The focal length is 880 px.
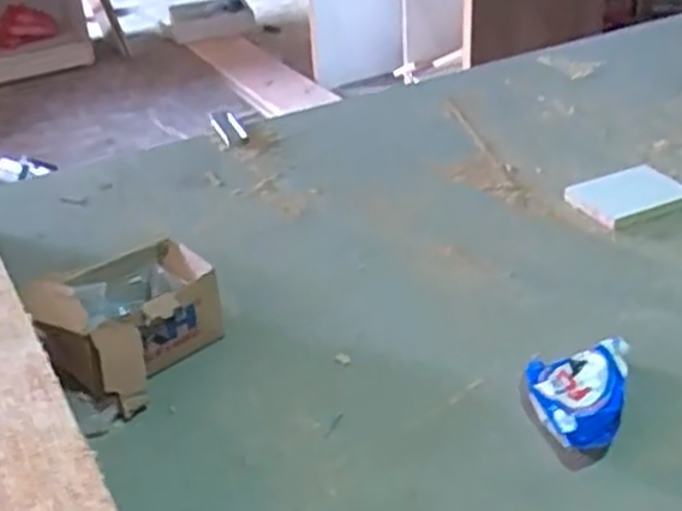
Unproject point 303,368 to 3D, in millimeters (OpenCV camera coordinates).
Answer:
(-41, 122, 940)

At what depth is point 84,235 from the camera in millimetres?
1342

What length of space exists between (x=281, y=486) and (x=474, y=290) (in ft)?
1.187

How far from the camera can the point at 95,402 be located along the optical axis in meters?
0.895

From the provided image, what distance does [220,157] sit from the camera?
1437 millimetres

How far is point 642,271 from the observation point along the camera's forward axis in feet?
3.526

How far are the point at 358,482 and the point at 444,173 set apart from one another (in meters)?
0.653

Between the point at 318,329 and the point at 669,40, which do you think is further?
the point at 669,40

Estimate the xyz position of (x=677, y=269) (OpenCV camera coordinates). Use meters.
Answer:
(0.414, 0.017, 1.094)

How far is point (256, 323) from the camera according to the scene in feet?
3.323

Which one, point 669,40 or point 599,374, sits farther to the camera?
point 669,40

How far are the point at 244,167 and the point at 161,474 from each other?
2.217ft

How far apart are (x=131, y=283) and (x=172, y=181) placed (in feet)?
1.425

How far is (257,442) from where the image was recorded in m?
0.852

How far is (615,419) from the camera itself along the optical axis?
32.15 inches

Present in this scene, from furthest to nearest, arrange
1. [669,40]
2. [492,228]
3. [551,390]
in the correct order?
[669,40] > [492,228] > [551,390]

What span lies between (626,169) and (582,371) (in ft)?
1.749

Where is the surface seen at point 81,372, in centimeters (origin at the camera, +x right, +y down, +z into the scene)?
(-26.8, 12.1, 89.6)

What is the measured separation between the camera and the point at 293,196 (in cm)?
132.0

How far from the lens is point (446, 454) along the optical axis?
2.668ft

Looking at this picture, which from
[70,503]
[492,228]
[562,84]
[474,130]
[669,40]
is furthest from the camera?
[669,40]

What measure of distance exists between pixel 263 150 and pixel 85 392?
667 mm
